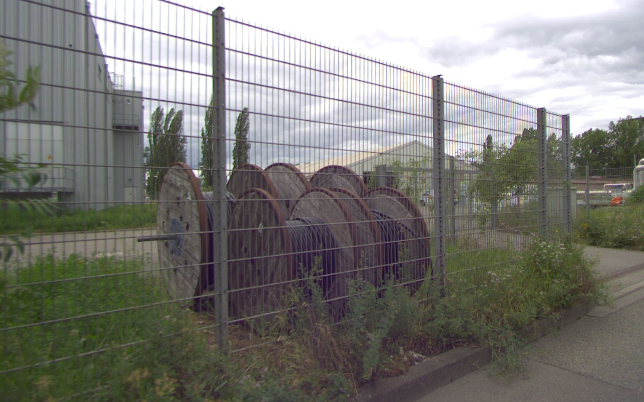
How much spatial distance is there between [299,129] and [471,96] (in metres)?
2.54

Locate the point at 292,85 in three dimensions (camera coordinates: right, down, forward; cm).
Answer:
(-22, -84, 321)

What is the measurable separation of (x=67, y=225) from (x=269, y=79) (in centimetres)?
1981

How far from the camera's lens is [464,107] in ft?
15.3

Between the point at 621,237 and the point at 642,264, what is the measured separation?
324 cm

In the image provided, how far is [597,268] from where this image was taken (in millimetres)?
7084

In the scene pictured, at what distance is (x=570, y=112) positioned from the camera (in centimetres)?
657

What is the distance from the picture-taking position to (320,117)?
3.38 m

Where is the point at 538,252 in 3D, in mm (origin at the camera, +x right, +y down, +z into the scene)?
(2852, 650, 5533)

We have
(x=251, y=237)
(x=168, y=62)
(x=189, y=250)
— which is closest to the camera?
(x=168, y=62)

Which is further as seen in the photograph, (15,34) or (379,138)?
(379,138)

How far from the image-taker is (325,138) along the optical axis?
11.6 ft

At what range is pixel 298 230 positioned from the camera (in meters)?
3.88

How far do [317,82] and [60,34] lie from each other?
1732 mm

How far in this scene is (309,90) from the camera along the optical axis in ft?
10.3

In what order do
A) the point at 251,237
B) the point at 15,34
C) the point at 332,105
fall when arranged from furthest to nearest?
the point at 251,237 > the point at 332,105 > the point at 15,34

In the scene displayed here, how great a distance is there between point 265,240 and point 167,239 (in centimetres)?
234

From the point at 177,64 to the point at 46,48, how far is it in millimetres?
690

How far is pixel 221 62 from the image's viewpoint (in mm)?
2807

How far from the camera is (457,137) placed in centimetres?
464

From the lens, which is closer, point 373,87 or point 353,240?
point 373,87

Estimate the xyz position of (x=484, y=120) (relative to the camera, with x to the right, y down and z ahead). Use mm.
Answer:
(1910, -914, 4920)

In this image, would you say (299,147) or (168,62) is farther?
(299,147)
